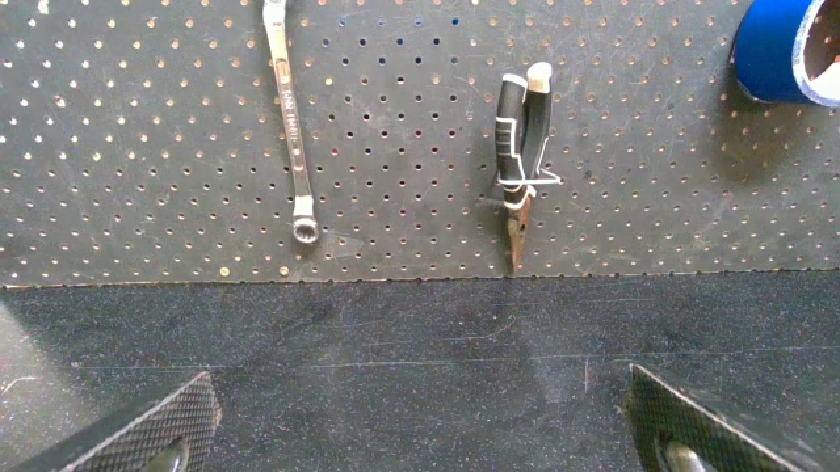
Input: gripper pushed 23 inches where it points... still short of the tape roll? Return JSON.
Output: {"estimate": false}
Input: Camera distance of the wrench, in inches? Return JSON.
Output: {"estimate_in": 13.5}
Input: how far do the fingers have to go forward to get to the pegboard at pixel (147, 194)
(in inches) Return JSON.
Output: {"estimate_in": 9.3}
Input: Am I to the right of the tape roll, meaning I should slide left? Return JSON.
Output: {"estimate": false}
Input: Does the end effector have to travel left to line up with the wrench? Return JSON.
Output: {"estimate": true}
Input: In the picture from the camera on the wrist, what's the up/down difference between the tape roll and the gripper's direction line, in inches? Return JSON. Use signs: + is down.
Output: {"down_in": -2.5}
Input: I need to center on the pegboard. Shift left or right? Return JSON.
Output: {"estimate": "left"}
